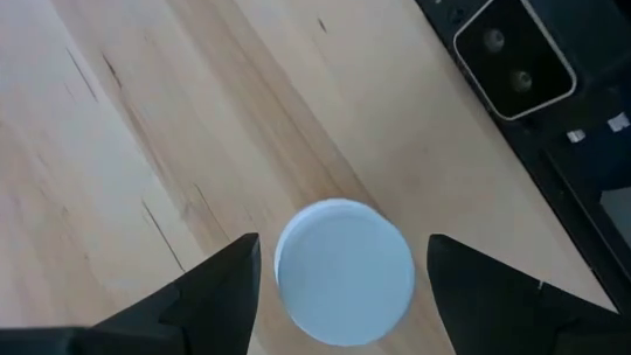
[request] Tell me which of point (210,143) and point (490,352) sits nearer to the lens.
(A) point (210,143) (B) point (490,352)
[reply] B
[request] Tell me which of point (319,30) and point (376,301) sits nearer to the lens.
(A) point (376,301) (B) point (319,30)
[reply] A
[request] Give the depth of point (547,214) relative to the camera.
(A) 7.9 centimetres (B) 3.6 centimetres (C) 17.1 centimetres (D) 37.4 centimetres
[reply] C
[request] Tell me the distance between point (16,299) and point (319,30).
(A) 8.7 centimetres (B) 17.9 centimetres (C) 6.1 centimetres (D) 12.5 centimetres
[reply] B
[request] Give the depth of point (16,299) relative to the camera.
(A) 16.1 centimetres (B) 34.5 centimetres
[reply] A
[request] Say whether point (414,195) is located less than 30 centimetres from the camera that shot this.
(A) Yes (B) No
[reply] A
